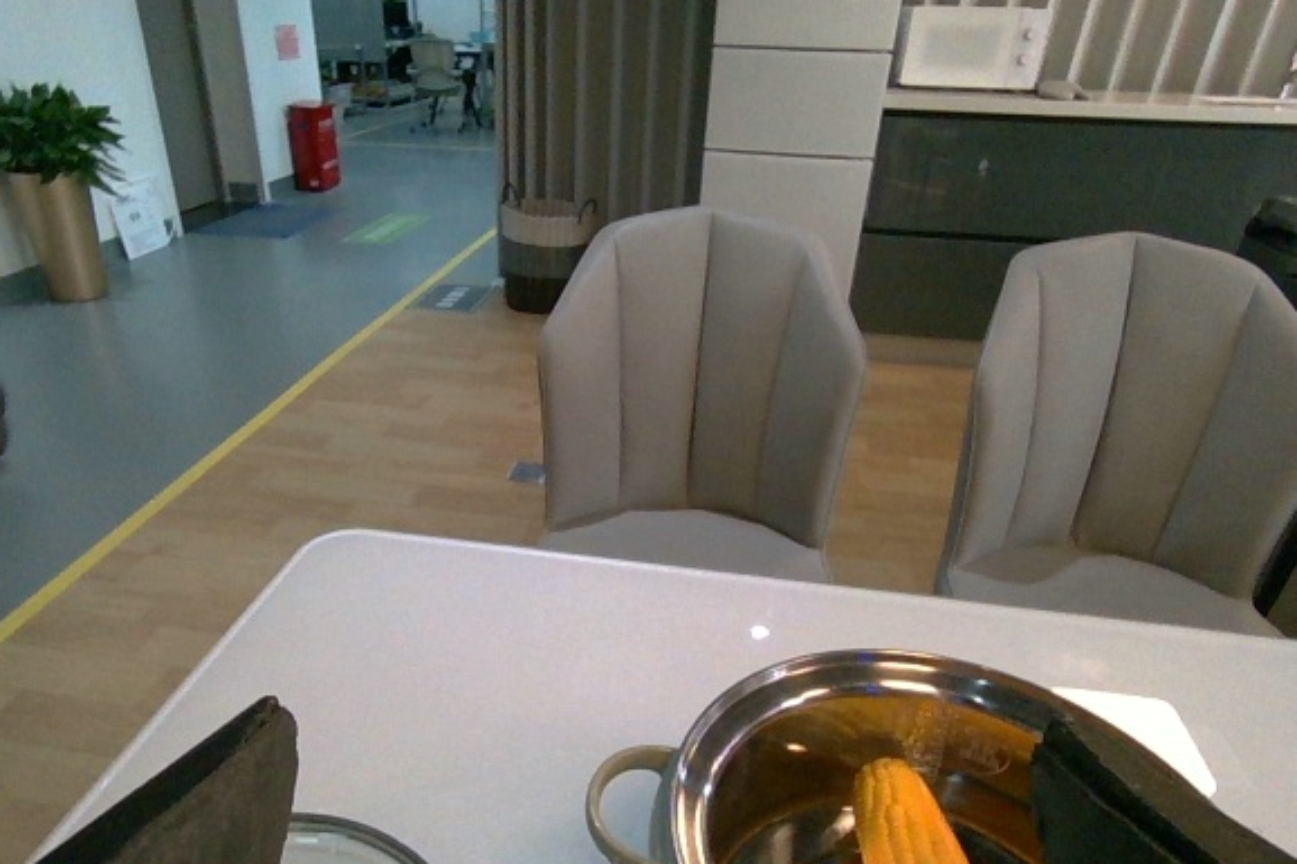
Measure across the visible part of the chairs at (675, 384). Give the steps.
True span ≈ 46.0 cm
Edge pixels: (539, 368), (853, 406)
Span in the image = √((853 - 539)² + (406 - 368)²) = 316 px
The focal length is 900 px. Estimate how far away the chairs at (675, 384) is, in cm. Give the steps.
Depth = focal length × true span / span in the image = 900 × 46.0 / 316 = 131.0 cm
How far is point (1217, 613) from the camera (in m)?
1.280
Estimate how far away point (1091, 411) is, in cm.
131.2
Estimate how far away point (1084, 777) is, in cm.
9.0
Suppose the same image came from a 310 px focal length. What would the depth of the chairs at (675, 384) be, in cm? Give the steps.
Depth = focal length × true span / span in the image = 310 × 46.0 / 316 = 45.1 cm
